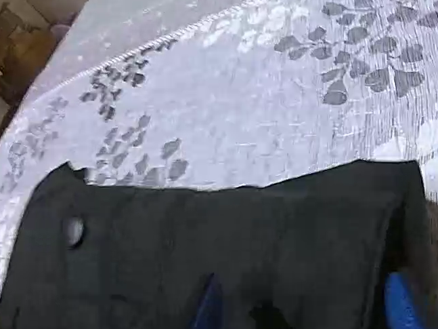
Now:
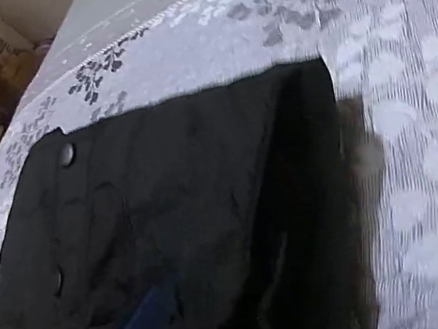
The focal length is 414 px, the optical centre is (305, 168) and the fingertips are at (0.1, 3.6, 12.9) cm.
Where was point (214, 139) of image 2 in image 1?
[288, 266]
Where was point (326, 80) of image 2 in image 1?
[420, 189]
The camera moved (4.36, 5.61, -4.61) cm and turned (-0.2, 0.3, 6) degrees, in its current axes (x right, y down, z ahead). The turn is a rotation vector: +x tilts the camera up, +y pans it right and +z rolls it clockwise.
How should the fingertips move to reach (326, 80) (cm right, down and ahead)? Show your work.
Same point in image 1: (420, 189)
Lens distortion: small
With the camera's turn undone = (420, 189) rotated by (0.2, -0.3, -6) degrees = (419, 176)
Shift in y = 176 - 80 = 96 px
Pixels from centre = 176 - 168 = 8 px
Depth = (focal length * move down - pixels from centre * move ahead) / shift = (414 * 5.61 - 8 * (-4.61)) / 96 = (2322.54 - (-36.88)) / 96 = 2359.42 / 96 = 24.6 cm
Right of the camera = (x - centre x) * depth / focal length = (326 - 305) * 24.6 / 414 = 1.2 cm
Down from the camera = (y - centre y) * depth / focal length = (80 - 168) * 24.6 / 414 = -5.2 cm
Offset = (right, down, depth) - fingertips = (1.2, -5.2, 24.6) - (0.1, 3.6, 12.9) = (1.1, -8.8, 11.7) cm
Would closing now pinch that exact spot? no
